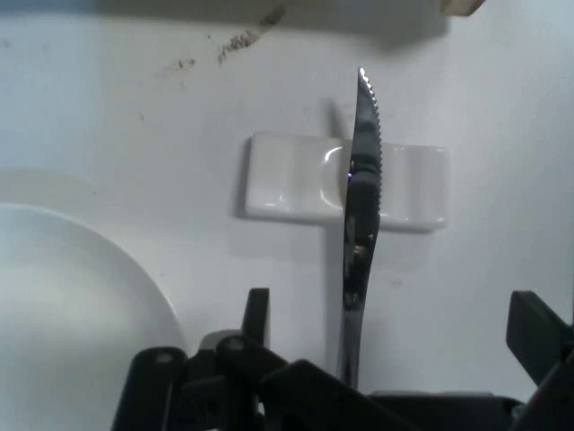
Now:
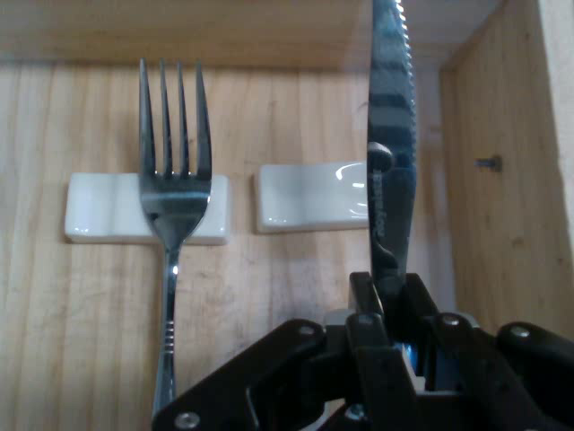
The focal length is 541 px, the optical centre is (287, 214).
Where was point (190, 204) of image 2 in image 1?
out of view
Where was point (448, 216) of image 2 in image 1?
out of view
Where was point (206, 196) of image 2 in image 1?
out of view
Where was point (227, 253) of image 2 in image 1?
out of view
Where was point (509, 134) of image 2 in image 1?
out of view
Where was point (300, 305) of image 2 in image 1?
out of view
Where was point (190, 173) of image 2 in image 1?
out of view
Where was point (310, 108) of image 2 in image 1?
out of view
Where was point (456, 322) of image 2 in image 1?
on the gripper
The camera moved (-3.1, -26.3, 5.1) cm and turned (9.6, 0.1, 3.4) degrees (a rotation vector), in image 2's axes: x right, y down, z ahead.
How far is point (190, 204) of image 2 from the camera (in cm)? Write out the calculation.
Same point in image 1: out of view, so can't triangulate
Depth ≈ 24.8 cm
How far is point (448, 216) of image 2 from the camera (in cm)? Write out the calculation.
Same point in image 1: out of view, so can't triangulate
Depth ≈ 27.8 cm
